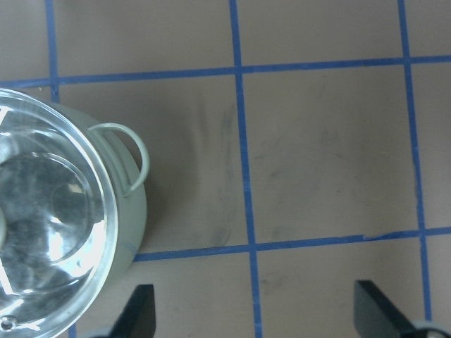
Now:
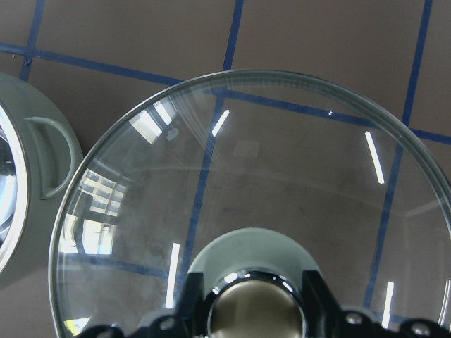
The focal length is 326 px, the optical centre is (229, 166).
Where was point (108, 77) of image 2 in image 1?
[133, 84]
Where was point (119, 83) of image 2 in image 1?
[144, 87]
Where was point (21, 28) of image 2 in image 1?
[40, 61]
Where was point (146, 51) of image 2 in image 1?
[160, 51]
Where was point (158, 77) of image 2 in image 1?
[178, 71]
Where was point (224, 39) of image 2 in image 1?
[227, 22]
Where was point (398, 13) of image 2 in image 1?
out of view
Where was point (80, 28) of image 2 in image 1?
[95, 46]
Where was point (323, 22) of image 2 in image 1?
out of view
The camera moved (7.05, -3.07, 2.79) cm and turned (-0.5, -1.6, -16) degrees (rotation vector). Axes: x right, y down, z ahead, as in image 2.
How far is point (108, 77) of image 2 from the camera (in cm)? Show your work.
Match in image 1: (133, 84)
Lens distortion: small
Corrected for the turn = (133, 84) rotated by (0.5, 1.6, 16) degrees = (169, 60)
Shift in x = 169 − 108 = 61 px
Pixels from centre = 169 − 229 = -60 px
Depth = (focal length × move right − pixels from centre × move ahead) ÷ shift = (326 × 7.05 − (-60) × 2.79) ÷ 61 = (2298.3 − (-167.4)) ÷ 61 = 2465.7 ÷ 61 = 40.4 cm
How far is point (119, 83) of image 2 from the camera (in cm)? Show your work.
Match in image 1: (144, 87)
Lens distortion: small
Corrected for the turn = (144, 87) rotated by (0.5, 1.6, 16) degrees = (179, 65)
Shift in x = 179 − 119 = 60 px
Pixels from centre = 179 − 229 = -50 px
Depth = (focal length × move right − pixels from centre × move ahead) ÷ shift = (326 × 7.05 − (-50) × 2.79) ÷ 60 = (2298.3 − (-139.5)) ÷ 60 = 2437.8 ÷ 60 = 40.6 cm
